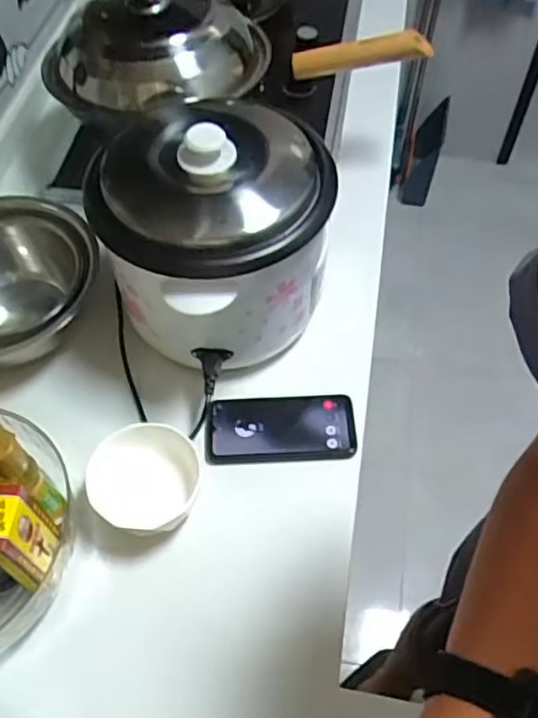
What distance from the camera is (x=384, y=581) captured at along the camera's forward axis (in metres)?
1.513

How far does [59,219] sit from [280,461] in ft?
1.395

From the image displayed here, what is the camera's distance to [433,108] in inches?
82.45

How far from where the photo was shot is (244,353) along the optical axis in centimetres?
71.1

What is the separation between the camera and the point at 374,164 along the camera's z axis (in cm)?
104.3

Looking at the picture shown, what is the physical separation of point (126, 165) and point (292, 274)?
24.0 centimetres

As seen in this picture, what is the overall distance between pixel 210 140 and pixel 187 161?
3.0cm

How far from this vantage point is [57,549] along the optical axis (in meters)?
0.579

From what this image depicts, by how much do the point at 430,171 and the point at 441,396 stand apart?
0.876 metres

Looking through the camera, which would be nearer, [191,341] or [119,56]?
[191,341]

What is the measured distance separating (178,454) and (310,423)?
0.158 metres

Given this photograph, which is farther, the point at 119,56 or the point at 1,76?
the point at 1,76

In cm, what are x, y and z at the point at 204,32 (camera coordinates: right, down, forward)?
(-8.4, -41.9, 82.8)

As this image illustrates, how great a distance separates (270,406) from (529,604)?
0.403 m

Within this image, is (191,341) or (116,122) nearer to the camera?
(191,341)

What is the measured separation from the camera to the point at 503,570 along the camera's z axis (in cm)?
35.8

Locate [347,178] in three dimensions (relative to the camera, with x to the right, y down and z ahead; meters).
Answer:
(0.128, -0.293, 1.039)

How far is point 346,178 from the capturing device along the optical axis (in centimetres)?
103.5

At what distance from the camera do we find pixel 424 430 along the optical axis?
1664 millimetres

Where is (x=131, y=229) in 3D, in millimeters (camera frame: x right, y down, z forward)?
(-132, -122, 595)

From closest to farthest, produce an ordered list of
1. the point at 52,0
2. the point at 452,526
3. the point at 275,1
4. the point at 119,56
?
the point at 119,56 < the point at 52,0 < the point at 275,1 < the point at 452,526

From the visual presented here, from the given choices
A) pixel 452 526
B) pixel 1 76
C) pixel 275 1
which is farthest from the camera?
pixel 452 526

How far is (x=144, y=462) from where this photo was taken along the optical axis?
62.7cm
